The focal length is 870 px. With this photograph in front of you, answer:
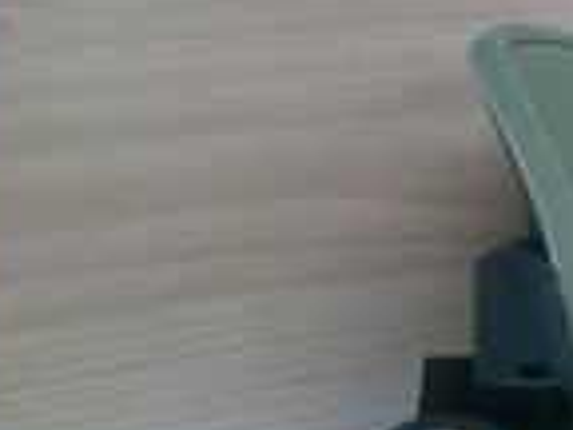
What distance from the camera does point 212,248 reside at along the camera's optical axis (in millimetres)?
187

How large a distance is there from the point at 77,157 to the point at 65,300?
0.04 m

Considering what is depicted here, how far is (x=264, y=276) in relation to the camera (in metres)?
0.18

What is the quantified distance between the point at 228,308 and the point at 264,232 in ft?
0.06

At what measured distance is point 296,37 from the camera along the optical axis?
0.22 metres

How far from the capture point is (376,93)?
20.6 cm

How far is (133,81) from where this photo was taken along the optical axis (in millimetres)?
217

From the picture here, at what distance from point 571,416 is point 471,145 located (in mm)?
125

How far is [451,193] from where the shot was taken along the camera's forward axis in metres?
0.19

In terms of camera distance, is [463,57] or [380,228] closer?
[380,228]

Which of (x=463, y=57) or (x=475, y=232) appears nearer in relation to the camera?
(x=475, y=232)

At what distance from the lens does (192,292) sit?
18.2 centimetres

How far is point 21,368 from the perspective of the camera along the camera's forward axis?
177 mm

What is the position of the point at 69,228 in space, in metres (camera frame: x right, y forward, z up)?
(-0.043, 0.195, -0.003)

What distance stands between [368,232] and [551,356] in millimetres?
106

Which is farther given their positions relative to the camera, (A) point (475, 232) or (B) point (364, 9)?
(B) point (364, 9)

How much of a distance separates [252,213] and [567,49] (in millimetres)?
74

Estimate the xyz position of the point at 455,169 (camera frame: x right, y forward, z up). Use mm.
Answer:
(38, 191, 10)

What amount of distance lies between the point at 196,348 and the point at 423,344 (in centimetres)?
4.4

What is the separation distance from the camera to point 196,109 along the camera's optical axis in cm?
20.9

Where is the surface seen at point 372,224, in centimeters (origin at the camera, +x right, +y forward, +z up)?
(1.9, 18.5, -0.2)
